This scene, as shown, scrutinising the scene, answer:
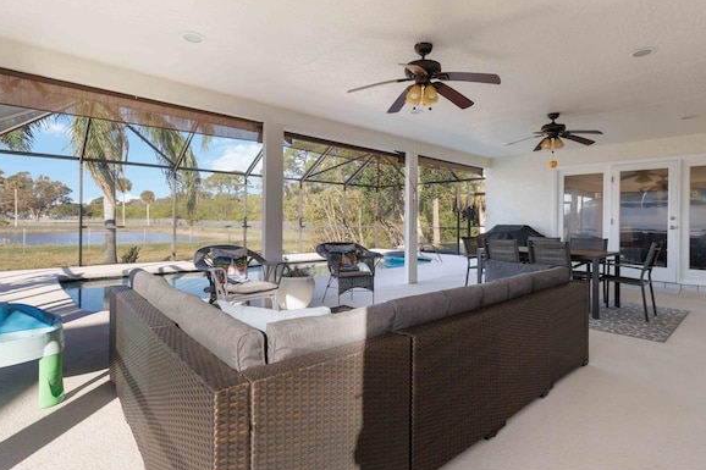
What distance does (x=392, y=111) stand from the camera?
354 centimetres

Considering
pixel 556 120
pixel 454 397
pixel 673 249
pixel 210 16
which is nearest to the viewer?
pixel 454 397

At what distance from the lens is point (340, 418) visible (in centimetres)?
121

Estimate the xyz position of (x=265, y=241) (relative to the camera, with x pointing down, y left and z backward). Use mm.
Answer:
(72, 1030, -4490)

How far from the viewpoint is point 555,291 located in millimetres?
2331

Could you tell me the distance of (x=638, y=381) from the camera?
2454 mm

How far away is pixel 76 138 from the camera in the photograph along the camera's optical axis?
24.6 ft

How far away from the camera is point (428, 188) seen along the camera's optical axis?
12.7 metres

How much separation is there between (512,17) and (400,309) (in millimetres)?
2197

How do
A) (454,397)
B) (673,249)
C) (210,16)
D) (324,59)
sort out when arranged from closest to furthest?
1. (454,397)
2. (210,16)
3. (324,59)
4. (673,249)

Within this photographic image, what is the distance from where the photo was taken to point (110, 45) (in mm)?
3040

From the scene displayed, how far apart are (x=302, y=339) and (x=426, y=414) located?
63cm

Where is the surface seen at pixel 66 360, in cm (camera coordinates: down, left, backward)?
(93, 211, -284)

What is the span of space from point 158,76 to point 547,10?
3392 millimetres

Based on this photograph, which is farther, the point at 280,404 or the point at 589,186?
the point at 589,186

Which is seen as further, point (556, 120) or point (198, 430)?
point (556, 120)

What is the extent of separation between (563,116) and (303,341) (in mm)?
4969

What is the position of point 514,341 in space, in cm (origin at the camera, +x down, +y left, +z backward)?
(56, -85, -194)

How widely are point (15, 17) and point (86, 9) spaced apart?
1.93ft

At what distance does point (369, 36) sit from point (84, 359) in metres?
3.20

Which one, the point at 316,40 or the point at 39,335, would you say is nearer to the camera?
the point at 39,335

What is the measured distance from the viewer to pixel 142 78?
12.0 ft

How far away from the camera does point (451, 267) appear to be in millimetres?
8102
